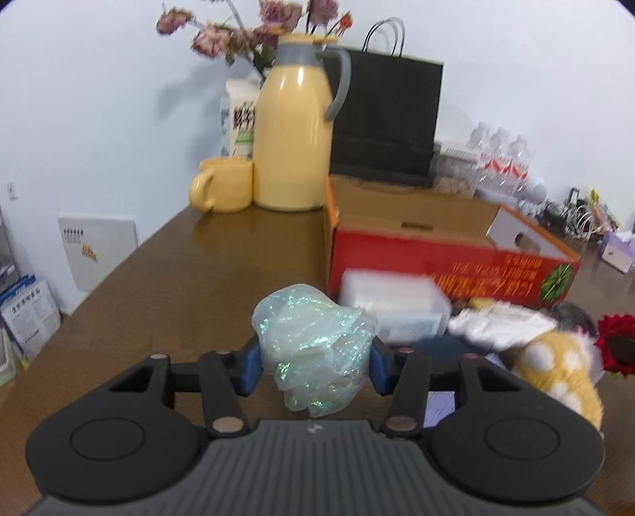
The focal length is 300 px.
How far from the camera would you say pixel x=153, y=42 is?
55.2 centimetres
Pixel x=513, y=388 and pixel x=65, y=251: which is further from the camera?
pixel x=65, y=251
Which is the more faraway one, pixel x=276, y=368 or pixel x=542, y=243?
pixel x=542, y=243
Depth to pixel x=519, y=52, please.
50.2 centimetres
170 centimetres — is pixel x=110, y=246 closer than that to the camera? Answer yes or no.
yes
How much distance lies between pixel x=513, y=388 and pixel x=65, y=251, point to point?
134.8 centimetres
